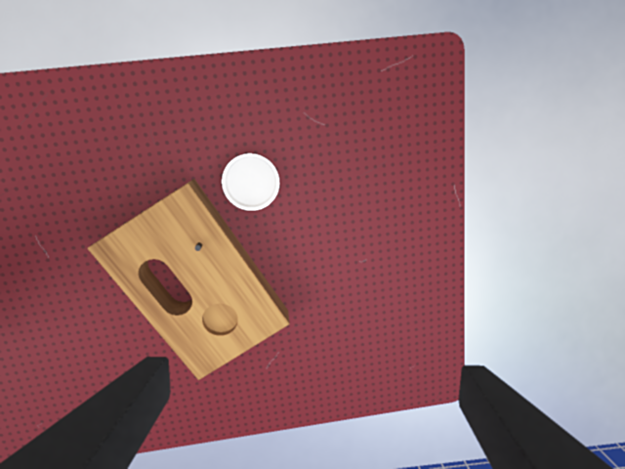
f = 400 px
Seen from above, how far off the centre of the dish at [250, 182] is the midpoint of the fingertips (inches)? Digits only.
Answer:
1.3
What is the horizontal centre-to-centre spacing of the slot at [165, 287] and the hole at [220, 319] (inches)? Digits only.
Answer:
2.2
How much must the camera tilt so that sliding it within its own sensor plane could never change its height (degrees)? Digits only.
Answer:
16
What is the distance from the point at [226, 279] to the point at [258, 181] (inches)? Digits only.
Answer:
3.7
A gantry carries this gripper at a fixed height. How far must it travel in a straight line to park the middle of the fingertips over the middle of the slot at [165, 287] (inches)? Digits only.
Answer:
5.0
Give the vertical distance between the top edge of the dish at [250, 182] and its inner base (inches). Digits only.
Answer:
0.3
